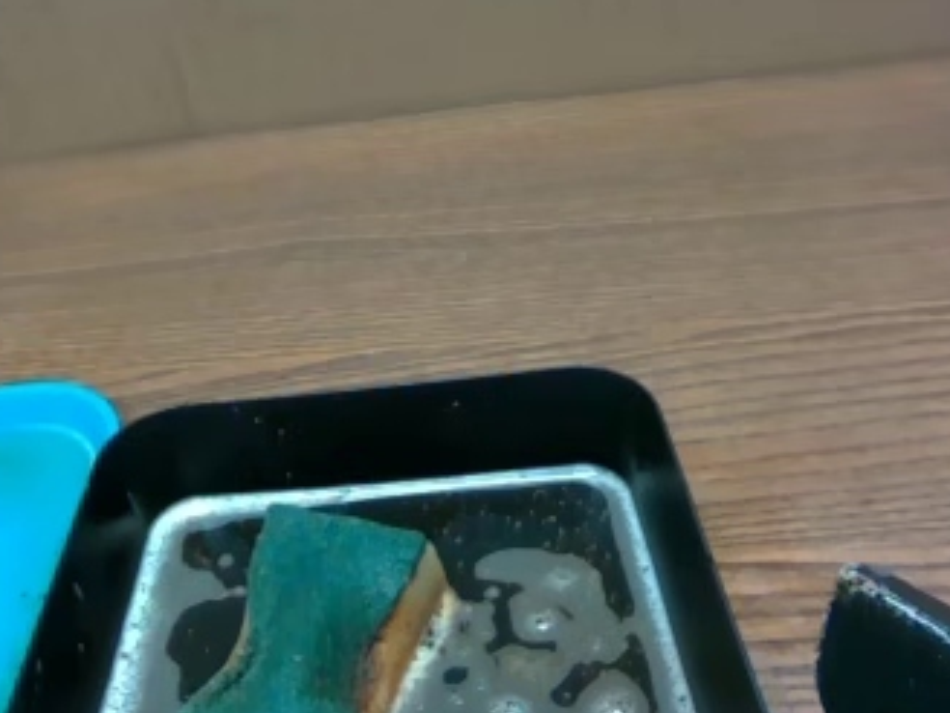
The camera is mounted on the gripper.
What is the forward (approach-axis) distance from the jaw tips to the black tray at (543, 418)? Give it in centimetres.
20.1 cm.
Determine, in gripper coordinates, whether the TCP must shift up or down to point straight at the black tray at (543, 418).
Down.
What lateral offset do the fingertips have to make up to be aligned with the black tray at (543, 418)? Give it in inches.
Right by 2.3 in.
